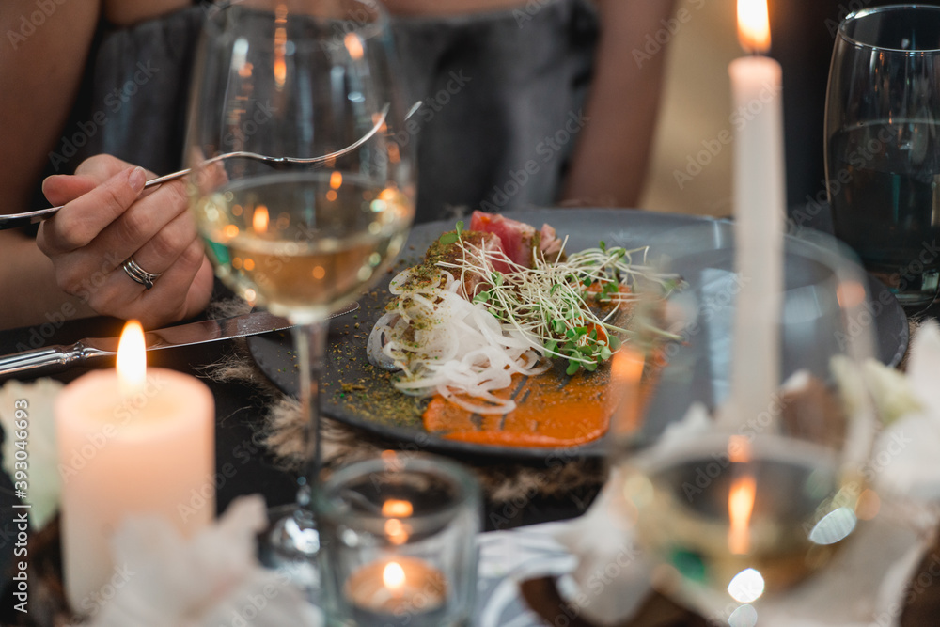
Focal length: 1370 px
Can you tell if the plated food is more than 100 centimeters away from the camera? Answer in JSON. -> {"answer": false}
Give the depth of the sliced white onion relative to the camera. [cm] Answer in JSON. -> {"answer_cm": 62.1}
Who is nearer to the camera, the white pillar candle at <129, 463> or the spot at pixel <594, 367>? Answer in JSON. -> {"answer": "white pillar candle at <129, 463>"}
